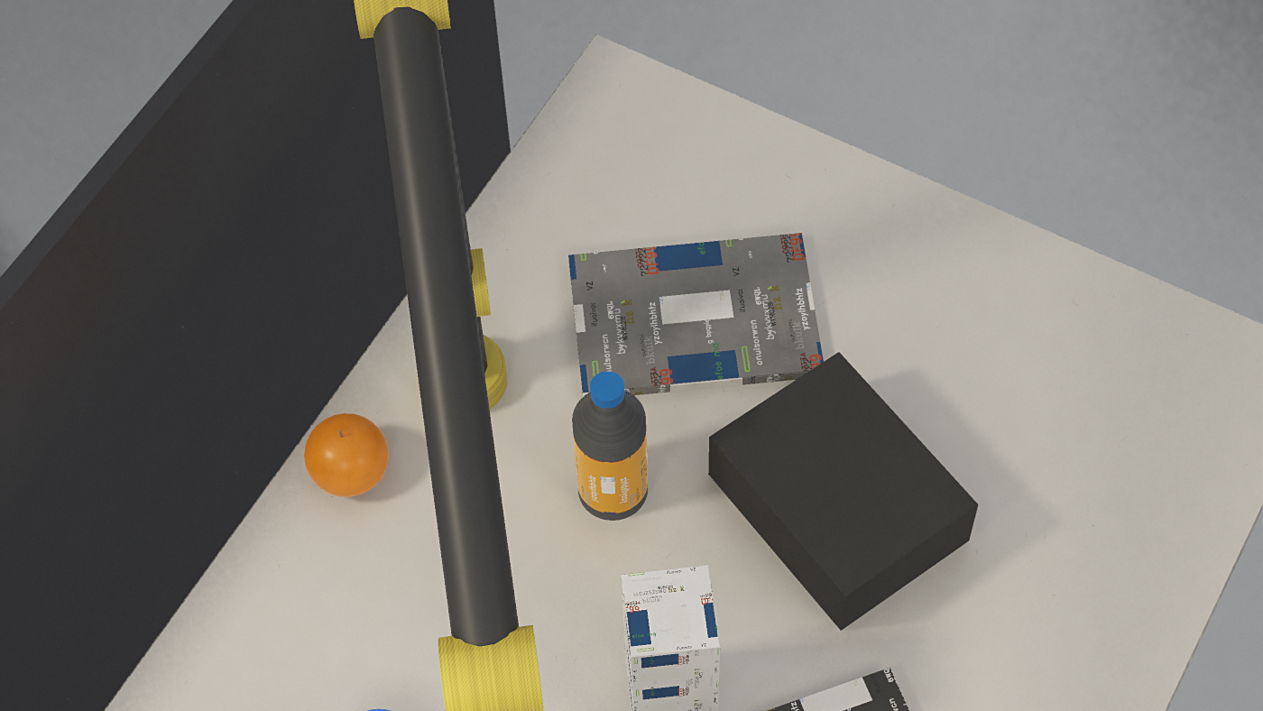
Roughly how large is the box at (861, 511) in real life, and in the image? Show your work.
Real span ≈ 21.2 cm
Edge pixels: (766, 399), (917, 576)
Apparent span = √((917 − 766)² + (576 − 399)²) = 233 px
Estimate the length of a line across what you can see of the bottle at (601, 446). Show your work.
Real span ≈ 6.4 cm
Edge pixels: (574, 448), (646, 443)
Apparent span = √((646 − 574)² + (448 − 443)²) = 72 px
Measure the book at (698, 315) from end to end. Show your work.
Real span ≈ 23.4 cm
Edge pixels: (576, 327), (813, 304)
Apparent span = √((813 − 576)² + (327 − 304)²) = 238 px
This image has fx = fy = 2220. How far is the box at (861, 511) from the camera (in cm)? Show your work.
Depth = focal length × real span / apparent span = 2220 × 21.2 / 233 = 202.0 cm
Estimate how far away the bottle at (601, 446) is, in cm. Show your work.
Depth = focal length × real span / apparent span = 2220 × 6.4 / 72 = 197.3 cm
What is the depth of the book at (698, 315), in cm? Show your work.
Depth = focal length × real span / apparent span = 2220 × 23.4 / 238 = 218.3 cm
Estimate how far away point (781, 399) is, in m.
2.054
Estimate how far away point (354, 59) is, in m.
2.200
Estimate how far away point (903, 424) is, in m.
2.038
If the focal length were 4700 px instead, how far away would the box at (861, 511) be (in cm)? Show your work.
Depth = focal length × real span / apparent span = 4700 × 21.2 / 233 = 427.6 cm
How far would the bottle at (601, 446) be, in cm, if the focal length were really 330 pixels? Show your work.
Depth = focal length × real span / apparent span = 330 × 6.4 / 72 = 29.3 cm
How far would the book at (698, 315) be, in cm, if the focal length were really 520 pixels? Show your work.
Depth = focal length × real span / apparent span = 520 × 23.4 / 238 = 51.1 cm
